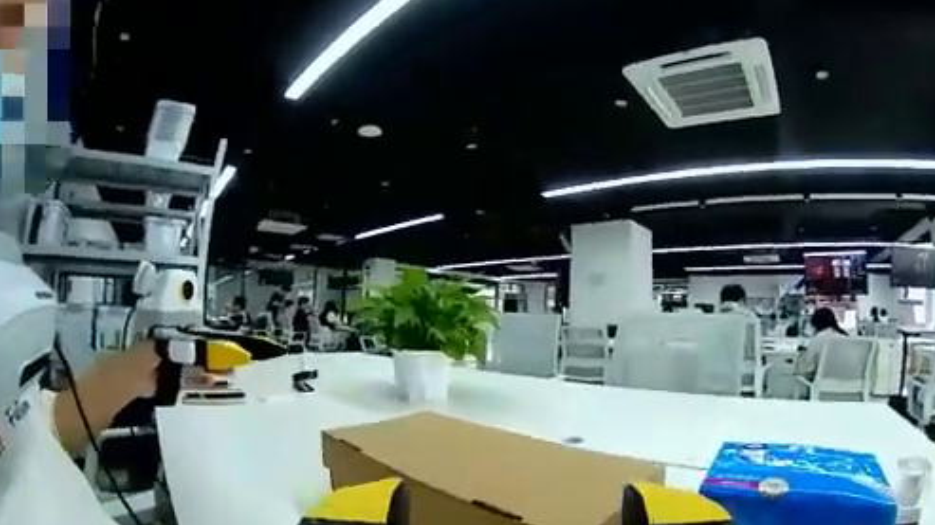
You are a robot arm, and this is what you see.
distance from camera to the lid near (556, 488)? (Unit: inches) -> 11
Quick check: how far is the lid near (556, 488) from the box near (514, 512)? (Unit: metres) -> 0.05
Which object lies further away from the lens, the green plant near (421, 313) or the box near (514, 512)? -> green plant
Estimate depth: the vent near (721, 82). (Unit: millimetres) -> 1988
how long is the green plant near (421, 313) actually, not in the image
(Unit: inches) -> 13
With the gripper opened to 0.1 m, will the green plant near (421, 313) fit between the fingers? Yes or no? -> no
